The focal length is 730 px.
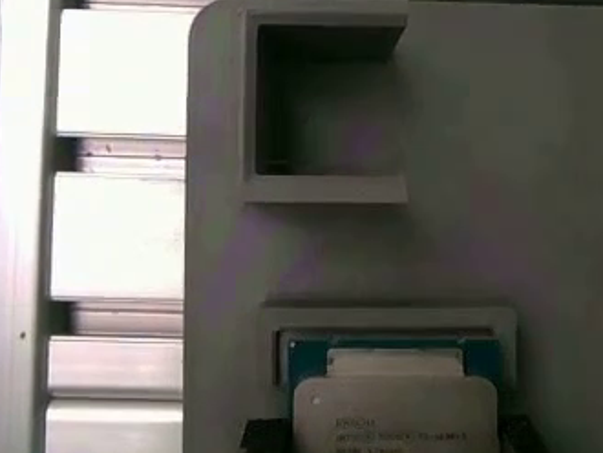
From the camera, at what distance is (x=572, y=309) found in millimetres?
173

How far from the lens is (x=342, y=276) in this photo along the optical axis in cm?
17.3

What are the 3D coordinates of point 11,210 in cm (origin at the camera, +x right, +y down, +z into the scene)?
(-7.0, -0.4, 18.0)

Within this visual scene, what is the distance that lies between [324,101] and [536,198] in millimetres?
56

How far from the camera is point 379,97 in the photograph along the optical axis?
0.560 feet

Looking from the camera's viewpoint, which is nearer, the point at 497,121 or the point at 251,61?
the point at 251,61

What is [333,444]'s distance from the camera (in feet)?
0.50

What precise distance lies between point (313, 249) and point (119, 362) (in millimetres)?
56

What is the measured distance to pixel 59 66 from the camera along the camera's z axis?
178 millimetres

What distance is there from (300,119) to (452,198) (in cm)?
4.1

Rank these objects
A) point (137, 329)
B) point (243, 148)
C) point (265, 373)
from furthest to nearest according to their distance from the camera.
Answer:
point (137, 329)
point (265, 373)
point (243, 148)

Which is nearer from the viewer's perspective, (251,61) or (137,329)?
(251,61)

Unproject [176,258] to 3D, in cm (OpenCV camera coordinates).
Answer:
(-3.0, 0.7, 18.1)

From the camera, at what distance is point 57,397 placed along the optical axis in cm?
18.6

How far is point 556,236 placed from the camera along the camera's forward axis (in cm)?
17.2

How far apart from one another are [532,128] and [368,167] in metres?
0.04

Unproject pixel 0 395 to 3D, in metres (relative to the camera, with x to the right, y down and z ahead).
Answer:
(-0.072, 0.040, 0.184)

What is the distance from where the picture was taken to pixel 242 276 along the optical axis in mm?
174

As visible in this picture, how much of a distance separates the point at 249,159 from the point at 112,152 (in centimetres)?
6.1

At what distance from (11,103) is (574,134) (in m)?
0.14

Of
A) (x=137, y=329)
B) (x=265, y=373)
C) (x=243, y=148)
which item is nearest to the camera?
(x=243, y=148)

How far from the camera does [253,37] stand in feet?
0.43
